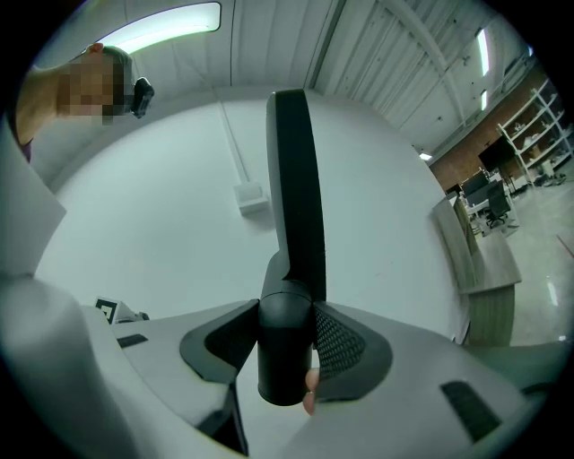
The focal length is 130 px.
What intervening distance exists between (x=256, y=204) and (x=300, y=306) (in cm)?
34.1

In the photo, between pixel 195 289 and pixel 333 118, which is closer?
pixel 195 289

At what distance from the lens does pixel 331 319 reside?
0.233ft

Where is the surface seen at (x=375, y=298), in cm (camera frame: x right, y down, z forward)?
(30.5, 24.0, 39.4)

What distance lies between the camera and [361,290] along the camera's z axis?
1.295ft

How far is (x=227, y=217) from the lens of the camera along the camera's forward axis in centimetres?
38.7

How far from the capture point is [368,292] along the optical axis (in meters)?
0.396

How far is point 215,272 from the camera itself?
1.080ft

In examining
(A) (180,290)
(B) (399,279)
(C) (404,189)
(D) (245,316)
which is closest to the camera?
(D) (245,316)

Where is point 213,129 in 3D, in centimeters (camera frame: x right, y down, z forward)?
(-35.6, -48.0, 50.8)

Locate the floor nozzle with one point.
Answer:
[296,178]

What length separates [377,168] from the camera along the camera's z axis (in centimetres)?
64.9

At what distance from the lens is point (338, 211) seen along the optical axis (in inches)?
18.85

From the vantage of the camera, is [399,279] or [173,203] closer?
[173,203]

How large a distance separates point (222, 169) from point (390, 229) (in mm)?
724

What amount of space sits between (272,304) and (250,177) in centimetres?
44.6

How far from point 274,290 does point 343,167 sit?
0.645m

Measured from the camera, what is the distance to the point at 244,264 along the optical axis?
0.353 meters
